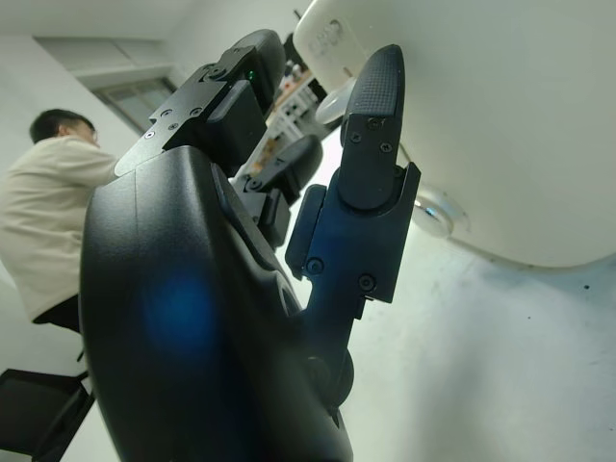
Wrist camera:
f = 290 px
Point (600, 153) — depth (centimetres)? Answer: Depth: 7.4cm.
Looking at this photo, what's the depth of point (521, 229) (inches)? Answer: 4.2in, roughly.
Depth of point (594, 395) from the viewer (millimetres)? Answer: Depth: 84mm.
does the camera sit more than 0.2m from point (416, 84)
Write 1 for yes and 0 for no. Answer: 0
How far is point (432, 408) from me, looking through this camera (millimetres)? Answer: Maybe 115mm.
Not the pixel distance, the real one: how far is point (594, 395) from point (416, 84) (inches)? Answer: About 4.4in, straight-line.
